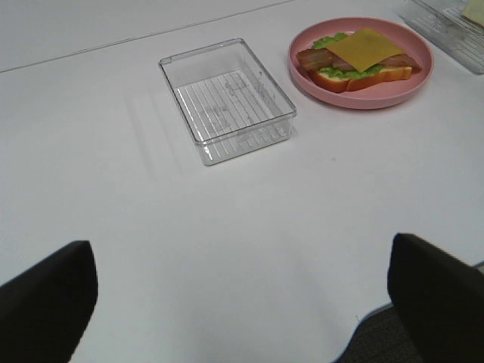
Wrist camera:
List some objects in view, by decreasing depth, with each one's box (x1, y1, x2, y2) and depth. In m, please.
clear plastic basket: [396, 0, 484, 74], 0.593 m
green lettuce leaf: [312, 33, 348, 49], 0.587 m
yellow cheese slice: [326, 28, 405, 72], 0.557 m
bacon slice: [296, 48, 421, 72], 0.551 m
clear plastic basket: [159, 39, 296, 166], 0.544 m
green lettuce leaf: [318, 64, 384, 79], 0.542 m
bread slice: [307, 66, 412, 93], 0.542 m
pink plate: [289, 17, 433, 109], 0.536 m

